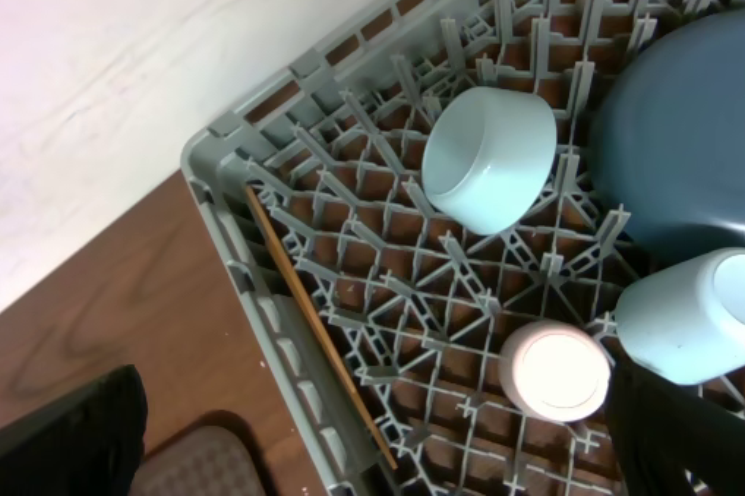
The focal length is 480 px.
Operator: How far off is the grey rack at (539, 29) from the hand's fingertips? Tell me briefly.
Robot: approx 0.375 meters
